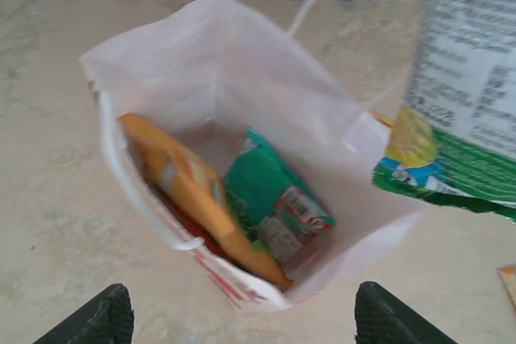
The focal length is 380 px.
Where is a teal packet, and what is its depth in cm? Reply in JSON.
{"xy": [273, 195], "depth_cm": 40.3}
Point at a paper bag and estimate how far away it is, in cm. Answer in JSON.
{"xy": [222, 64], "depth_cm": 34.3}
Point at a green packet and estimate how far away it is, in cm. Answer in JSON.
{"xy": [483, 74], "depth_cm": 10.9}
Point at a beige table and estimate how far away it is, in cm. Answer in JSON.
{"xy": [16, 182], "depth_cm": 48.6}
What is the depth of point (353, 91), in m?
0.566
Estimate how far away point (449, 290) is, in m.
0.481
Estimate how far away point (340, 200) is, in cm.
36.8
